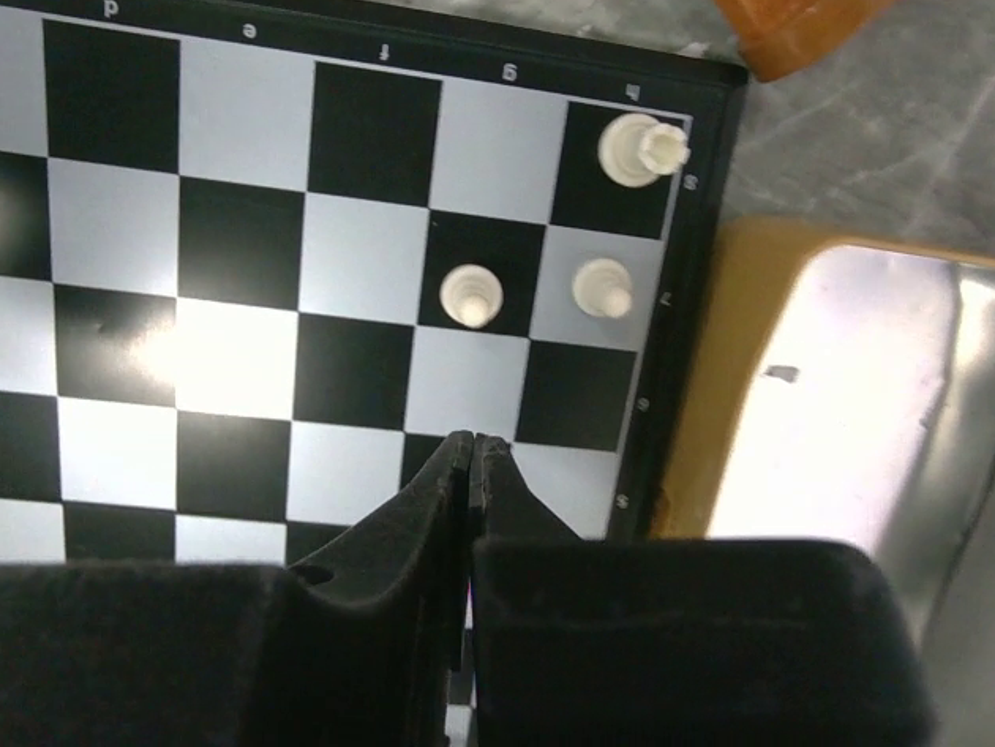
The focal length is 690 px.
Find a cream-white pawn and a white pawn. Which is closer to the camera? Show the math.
Cream-white pawn: at (604, 285), depth ~ 18.0 cm
White pawn: at (645, 146), depth ~ 15.1 cm
Comparison: 15.1 < 18.0
Closer: white pawn
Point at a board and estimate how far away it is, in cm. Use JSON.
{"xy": [166, 187], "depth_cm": 17.2}
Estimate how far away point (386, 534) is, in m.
0.087
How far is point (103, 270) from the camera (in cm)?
17.6
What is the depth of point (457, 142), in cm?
17.4
